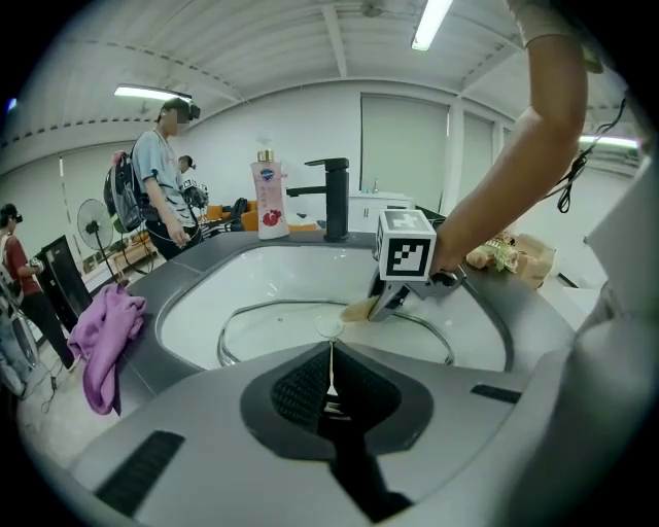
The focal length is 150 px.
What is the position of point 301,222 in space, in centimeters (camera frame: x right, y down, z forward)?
(-48.6, -72.0, 252.8)

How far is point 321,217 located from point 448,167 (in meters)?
2.529

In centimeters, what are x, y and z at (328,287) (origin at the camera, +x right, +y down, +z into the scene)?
(-0.3, 5.3, 36.8)

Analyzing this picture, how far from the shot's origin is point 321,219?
286.7cm

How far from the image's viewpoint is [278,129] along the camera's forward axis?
2.186m

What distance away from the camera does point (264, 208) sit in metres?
0.339

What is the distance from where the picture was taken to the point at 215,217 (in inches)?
115.47

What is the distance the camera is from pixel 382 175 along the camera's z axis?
2.447 metres

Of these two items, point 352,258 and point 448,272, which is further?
point 352,258

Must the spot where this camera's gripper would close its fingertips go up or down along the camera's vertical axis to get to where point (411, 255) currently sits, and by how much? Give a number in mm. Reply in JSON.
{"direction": "up", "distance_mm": 65}

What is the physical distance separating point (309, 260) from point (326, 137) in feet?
9.389

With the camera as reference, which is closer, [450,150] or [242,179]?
[450,150]

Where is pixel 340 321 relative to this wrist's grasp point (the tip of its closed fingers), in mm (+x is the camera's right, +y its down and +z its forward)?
(14, 67, 212)

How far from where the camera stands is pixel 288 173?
2561 millimetres

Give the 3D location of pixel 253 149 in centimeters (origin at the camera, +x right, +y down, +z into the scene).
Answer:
(-146.8, -223.6, 240.0)

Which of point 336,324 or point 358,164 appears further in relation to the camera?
point 358,164

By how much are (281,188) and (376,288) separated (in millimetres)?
318

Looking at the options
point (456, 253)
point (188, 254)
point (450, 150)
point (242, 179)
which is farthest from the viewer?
point (242, 179)

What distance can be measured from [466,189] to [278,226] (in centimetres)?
349.1

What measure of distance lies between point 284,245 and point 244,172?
3.342 m

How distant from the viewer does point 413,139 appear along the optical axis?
6.751 feet

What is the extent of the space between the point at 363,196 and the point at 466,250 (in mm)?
2262

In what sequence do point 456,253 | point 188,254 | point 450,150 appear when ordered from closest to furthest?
point 456,253
point 188,254
point 450,150

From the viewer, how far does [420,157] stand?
2187 millimetres

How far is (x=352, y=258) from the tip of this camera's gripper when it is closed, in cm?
24.4

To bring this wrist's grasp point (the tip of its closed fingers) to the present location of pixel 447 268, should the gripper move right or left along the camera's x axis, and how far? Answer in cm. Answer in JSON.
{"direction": "right", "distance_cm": 16.0}

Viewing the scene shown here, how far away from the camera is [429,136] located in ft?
6.450
